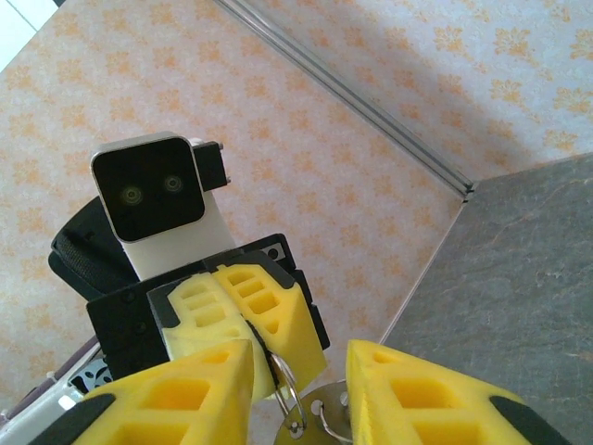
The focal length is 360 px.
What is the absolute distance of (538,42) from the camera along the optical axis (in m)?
0.47

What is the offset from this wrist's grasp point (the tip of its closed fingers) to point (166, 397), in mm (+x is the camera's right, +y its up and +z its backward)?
(-27, 0, 22)

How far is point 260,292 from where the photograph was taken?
13.5 cm

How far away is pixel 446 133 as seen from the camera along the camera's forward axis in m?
0.76

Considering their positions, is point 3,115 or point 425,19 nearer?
point 425,19

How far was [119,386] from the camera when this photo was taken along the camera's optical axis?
67mm

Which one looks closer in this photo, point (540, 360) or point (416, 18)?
point (540, 360)

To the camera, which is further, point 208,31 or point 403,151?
point 403,151

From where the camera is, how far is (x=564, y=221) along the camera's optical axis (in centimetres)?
52.0

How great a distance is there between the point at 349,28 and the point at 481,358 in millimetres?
590

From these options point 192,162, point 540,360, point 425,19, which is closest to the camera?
point 192,162

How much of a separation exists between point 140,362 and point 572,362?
0.44 meters

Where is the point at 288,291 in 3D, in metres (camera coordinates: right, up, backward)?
(-0.004, -0.027, -0.133)

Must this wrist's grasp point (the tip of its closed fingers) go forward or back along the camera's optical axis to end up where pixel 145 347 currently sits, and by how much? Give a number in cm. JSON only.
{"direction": "forward", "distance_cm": 6.6}

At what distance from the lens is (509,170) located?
735 millimetres

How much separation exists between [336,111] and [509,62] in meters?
0.38

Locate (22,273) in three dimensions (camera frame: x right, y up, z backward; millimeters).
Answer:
(-539, -104, -697)

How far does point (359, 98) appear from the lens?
81.7cm

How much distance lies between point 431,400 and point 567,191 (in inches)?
24.48

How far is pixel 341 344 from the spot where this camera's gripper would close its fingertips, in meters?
0.77

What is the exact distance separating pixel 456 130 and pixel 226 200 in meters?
0.50

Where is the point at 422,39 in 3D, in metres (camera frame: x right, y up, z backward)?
(0.199, 0.291, -0.582)

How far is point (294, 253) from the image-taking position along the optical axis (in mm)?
801

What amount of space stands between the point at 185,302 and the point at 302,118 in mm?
731

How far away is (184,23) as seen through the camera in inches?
30.50

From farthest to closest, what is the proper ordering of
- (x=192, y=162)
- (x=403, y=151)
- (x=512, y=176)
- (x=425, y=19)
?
(x=403, y=151) → (x=512, y=176) → (x=425, y=19) → (x=192, y=162)

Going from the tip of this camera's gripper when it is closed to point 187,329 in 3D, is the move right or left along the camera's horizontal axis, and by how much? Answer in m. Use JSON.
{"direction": "left", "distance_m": 0.037}
